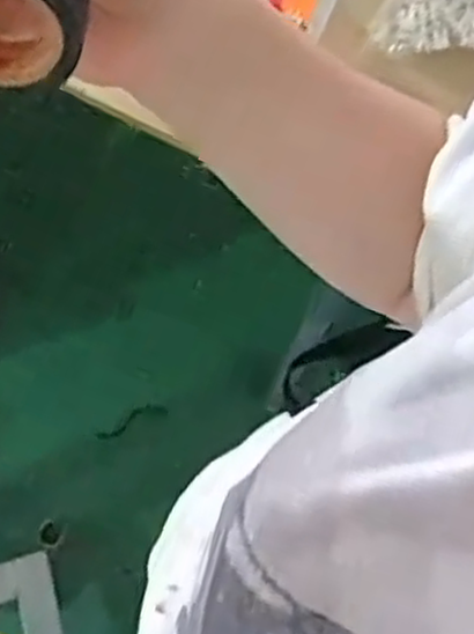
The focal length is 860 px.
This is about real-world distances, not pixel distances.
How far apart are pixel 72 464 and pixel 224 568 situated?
101.6 cm

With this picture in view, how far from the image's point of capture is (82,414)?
124.4cm

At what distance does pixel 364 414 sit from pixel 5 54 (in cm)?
15.2

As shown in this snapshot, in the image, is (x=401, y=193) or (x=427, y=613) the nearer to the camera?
(x=427, y=613)

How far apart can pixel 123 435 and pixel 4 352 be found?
0.21 m

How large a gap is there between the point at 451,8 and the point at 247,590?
2.189 feet

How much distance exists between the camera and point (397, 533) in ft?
0.80

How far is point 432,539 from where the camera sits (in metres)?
0.24

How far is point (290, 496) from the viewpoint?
10.59 inches

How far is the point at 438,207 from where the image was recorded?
335mm

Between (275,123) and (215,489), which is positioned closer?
(275,123)

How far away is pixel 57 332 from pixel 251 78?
3.191 ft

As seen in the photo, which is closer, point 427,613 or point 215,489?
point 427,613

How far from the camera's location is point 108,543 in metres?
1.25

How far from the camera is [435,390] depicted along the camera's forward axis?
25.5 cm

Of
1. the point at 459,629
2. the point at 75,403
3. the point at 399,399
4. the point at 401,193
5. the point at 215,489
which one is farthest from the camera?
the point at 75,403

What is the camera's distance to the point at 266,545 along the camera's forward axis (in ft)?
0.87

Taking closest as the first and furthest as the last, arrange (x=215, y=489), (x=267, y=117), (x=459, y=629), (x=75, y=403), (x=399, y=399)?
(x=459, y=629), (x=399, y=399), (x=267, y=117), (x=215, y=489), (x=75, y=403)

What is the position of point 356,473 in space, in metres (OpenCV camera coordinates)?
(0.033, 0.043, 0.258)

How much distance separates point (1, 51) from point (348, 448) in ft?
0.51

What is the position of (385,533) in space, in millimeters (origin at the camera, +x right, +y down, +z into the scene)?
(39, 57, 245)

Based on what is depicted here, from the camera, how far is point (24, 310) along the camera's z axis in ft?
3.97

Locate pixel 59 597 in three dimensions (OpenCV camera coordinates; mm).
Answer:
(-237, 365, 1195)
